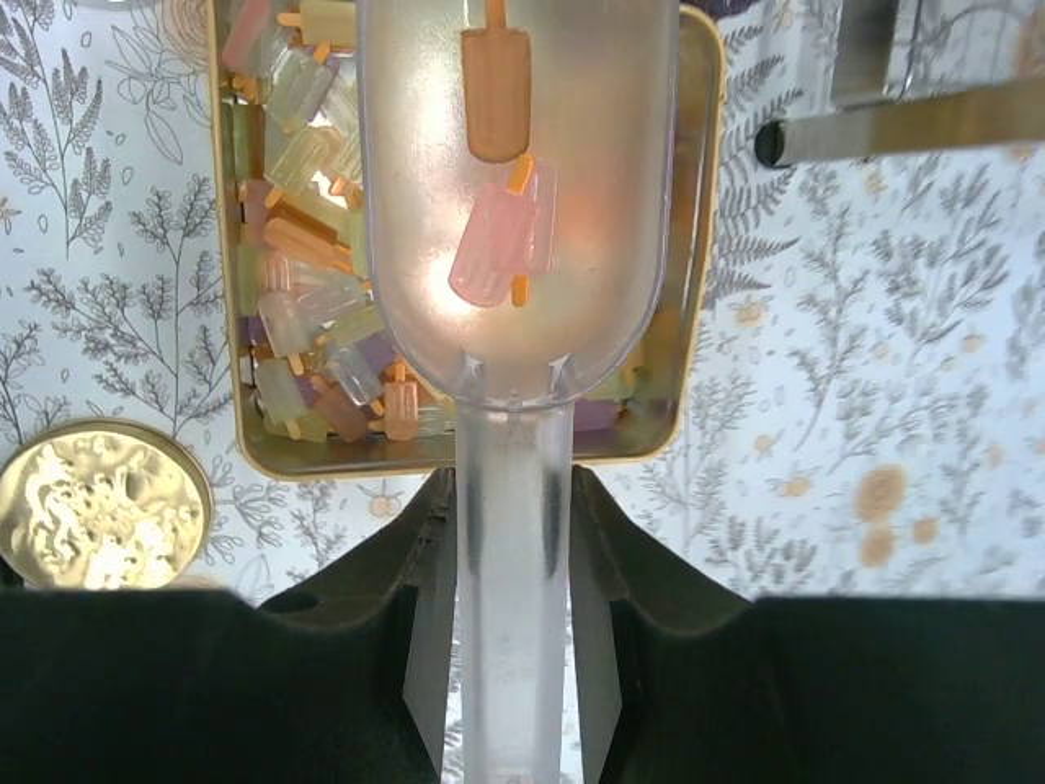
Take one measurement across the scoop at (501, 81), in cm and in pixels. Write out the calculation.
True span ≈ 1.1 cm
Edge pixels: (464, 81), (529, 81)
Span in the image = 529 − 464 = 65 px
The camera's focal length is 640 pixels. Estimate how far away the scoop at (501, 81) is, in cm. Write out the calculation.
Depth = focal length × true span ÷ span in the image = 640 × 1.1 ÷ 65 = 10.8 cm
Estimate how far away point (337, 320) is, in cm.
27.1
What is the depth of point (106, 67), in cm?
23.8
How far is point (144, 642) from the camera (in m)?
0.033
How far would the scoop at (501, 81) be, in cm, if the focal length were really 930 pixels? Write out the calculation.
Depth = focal length × true span ÷ span in the image = 930 × 1.1 ÷ 65 = 15.7 cm
